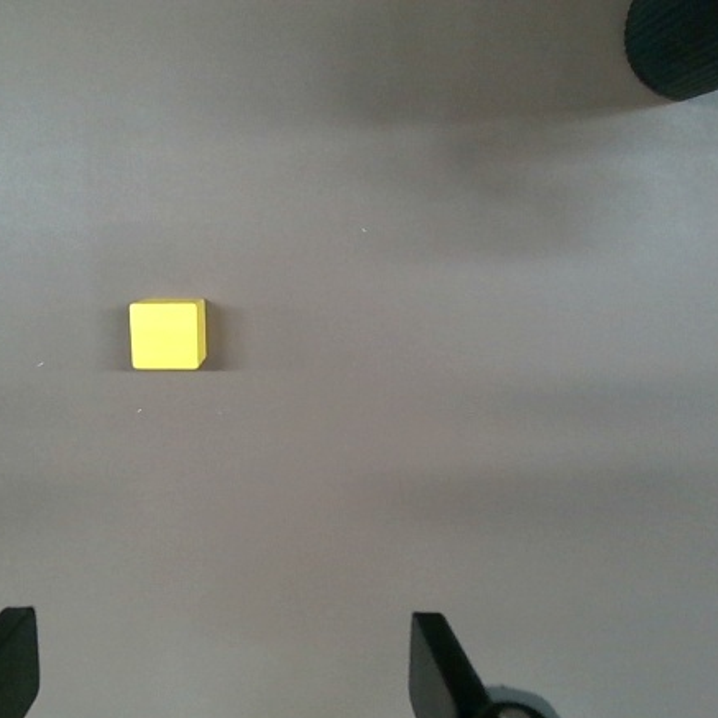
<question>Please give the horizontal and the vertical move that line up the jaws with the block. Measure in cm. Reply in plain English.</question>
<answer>To aim the arm at the block, jog it 6.4 centimetres left and 7.5 centimetres up.</answer>
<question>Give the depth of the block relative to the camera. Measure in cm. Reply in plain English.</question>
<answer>The block sits 47.0 centimetres from the camera.</answer>
